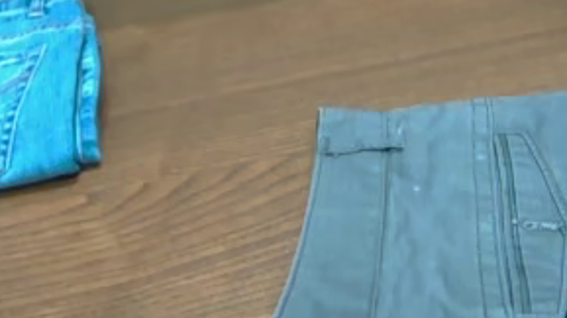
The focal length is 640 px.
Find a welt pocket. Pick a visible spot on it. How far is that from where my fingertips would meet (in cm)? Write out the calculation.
Where the fingertips would meet: at (265, 299), depth ~ 9.5 cm
Welt pocket: at (532, 226), depth ~ 32.5 cm
Ahead = object depth - fingertip depth = 32.5 - 9.5 = 23.0 cm
Right of the fingertips ~ 13.4 cm
Down from the fingertips ~ 4.4 cm
Straight-line distance = sqrt(ahead**2 + right**2 + down**2) = sqrt(23.0**2 + 13.4**2 + 4.4**2) = 27.0 cm
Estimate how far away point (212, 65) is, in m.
0.525
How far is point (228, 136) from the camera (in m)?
0.435
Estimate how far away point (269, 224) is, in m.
0.354
